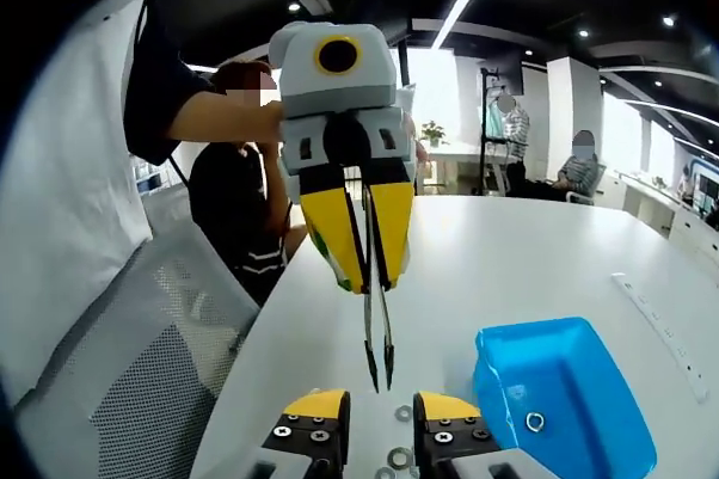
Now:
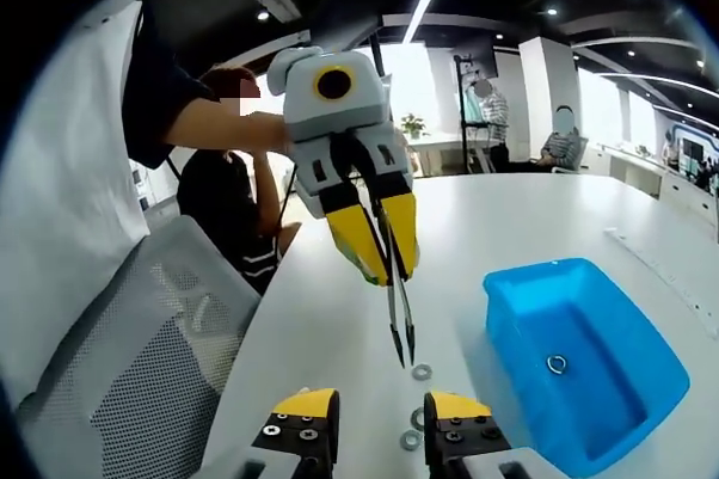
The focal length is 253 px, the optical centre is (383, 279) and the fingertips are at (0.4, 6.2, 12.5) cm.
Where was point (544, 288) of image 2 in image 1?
[536, 344]
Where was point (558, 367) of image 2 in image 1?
[535, 425]
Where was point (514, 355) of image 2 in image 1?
[495, 409]
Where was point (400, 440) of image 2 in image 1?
[375, 476]
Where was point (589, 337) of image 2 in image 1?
[572, 396]
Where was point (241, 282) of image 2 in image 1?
[241, 293]
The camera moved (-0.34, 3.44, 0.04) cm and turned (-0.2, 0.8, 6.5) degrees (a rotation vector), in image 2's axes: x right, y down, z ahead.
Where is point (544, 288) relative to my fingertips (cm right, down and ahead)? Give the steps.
In image 1: (536, 344)
Lens distortion: too large to triangulate
Depth ≈ 19.8 cm
Right of the camera ≈ 14.6 cm
Down from the camera ≈ 0.9 cm
Offset = (right, down, depth) - fingertips = (14.6, 0.9, 19.8) - (0.4, 6.2, 12.5) = (14.2, -5.3, 7.3) cm
Would the fingertips close on that exact spot? no
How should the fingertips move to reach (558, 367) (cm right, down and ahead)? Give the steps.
In image 1: (535, 425)
Lens distortion: too large to triangulate
Depth ≈ 15.7 cm
Right of the camera ≈ 13.9 cm
Down from the camera ≈ 7.0 cm
Offset = (right, down, depth) - fingertips = (13.9, 7.0, 15.7) - (0.4, 6.2, 12.5) = (13.5, 0.8, 3.2) cm
Would the fingertips close on that exact spot? no
